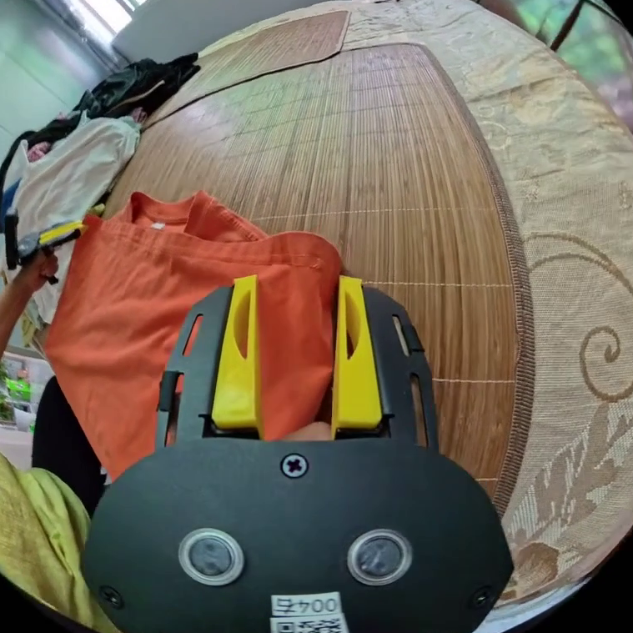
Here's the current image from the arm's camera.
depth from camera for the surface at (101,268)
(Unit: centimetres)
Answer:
The surface at (101,268) sits about 32.3 centimetres away.
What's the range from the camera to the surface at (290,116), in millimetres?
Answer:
Maybe 270 millimetres.
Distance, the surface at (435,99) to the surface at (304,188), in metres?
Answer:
About 0.230 metres.
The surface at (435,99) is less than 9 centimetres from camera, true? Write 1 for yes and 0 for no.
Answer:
0
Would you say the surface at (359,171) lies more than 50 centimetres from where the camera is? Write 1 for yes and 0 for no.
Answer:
0
